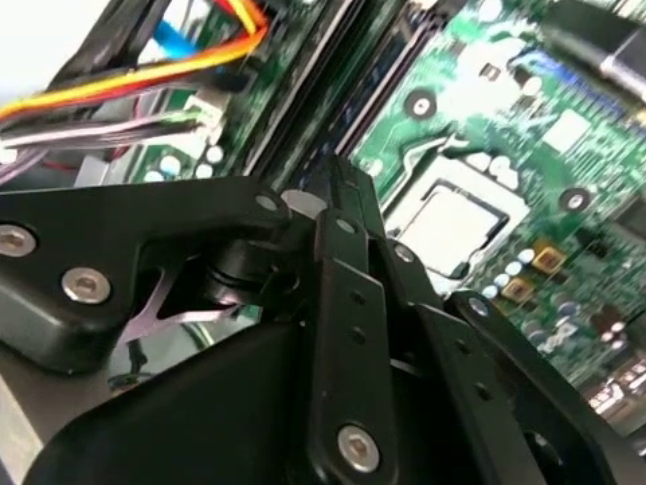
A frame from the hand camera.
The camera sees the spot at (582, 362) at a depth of 263 mm.
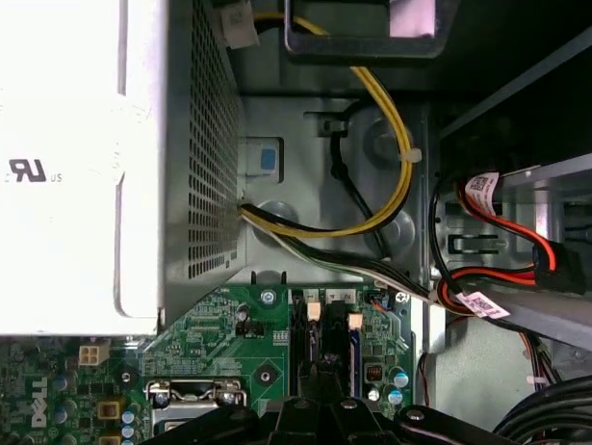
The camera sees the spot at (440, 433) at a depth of 89 mm.
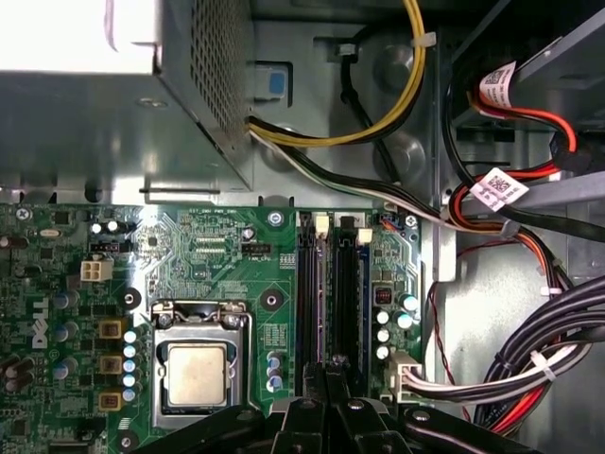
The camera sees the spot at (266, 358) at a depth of 200 mm.
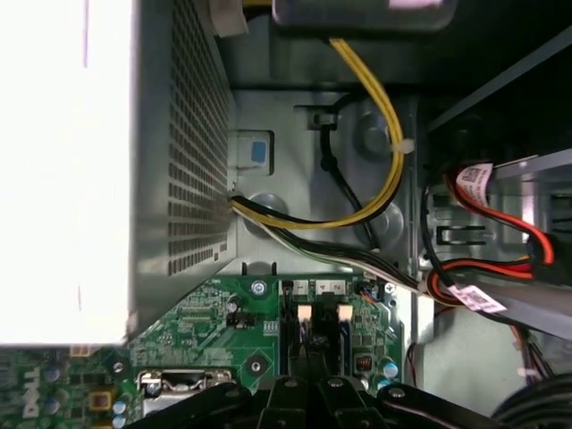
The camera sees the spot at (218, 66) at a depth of 140 mm.
